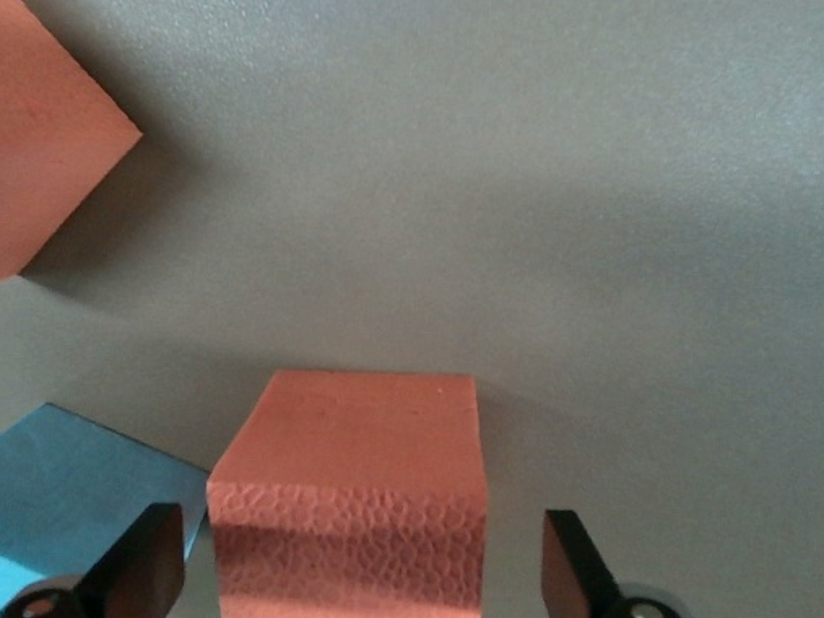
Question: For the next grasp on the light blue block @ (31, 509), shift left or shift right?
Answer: Pretty sure it's left.

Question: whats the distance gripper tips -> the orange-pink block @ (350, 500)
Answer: Approximately 3.8 cm.

